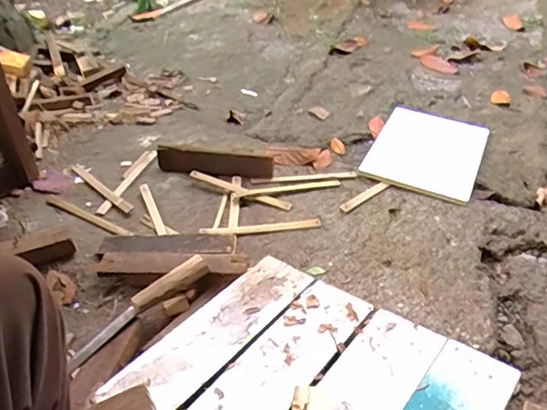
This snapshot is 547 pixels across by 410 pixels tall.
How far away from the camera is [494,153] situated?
1.495 m

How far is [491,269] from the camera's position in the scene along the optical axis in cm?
115.8

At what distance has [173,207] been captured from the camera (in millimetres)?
1328

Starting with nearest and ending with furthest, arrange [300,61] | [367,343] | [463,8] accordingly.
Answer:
[367,343]
[300,61]
[463,8]

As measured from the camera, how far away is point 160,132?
1623 millimetres

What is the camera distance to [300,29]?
2.403 metres

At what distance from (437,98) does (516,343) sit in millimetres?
1020

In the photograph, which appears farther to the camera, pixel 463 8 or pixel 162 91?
pixel 463 8

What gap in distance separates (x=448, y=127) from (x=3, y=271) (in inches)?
56.99

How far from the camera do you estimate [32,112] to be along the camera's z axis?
5.414ft

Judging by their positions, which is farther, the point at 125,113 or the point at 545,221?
the point at 125,113

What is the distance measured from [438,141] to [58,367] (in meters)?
1.326

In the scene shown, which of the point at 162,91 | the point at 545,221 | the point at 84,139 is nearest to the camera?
the point at 545,221

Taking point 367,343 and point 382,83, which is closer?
point 367,343

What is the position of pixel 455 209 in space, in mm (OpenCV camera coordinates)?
(458, 12, 1285)

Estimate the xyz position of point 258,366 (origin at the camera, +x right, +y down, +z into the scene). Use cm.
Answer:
(-1.6, 17.6, 55.5)

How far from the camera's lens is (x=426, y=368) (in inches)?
20.93

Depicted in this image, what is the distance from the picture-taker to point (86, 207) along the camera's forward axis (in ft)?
4.319

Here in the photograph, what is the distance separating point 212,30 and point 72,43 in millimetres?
620

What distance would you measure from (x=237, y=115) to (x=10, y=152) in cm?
68.6

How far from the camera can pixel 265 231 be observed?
48.36 inches

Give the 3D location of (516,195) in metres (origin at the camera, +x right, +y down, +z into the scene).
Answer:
(0.644, -0.026, 1.351)

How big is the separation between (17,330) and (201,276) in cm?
66.0
